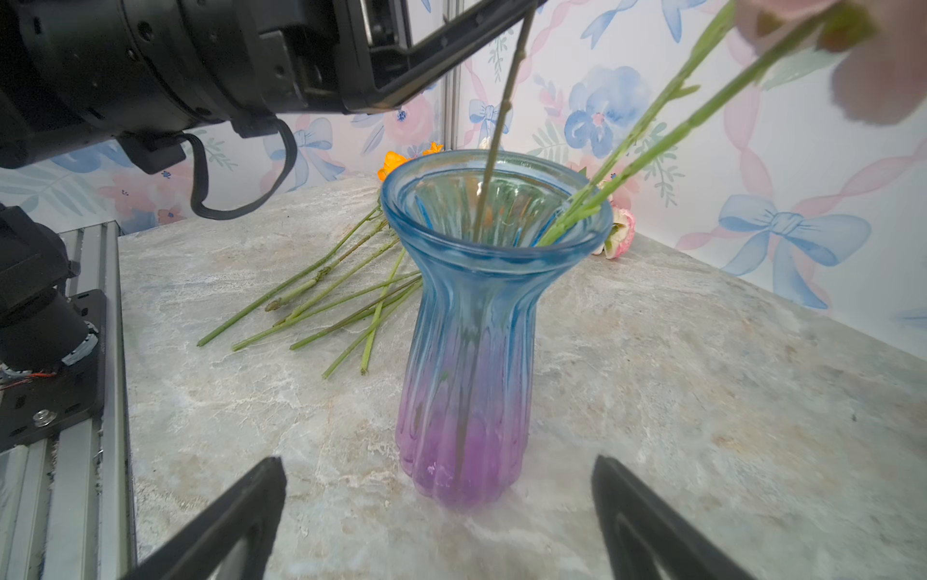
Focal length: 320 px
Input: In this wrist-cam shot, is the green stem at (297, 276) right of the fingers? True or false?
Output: false
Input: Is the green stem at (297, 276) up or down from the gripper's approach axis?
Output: Down.
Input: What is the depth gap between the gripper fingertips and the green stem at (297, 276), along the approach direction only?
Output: Roughly 35.3 centimetres.
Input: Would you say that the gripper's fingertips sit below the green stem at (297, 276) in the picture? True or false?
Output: True.
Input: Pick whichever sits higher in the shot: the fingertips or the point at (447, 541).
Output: The fingertips.
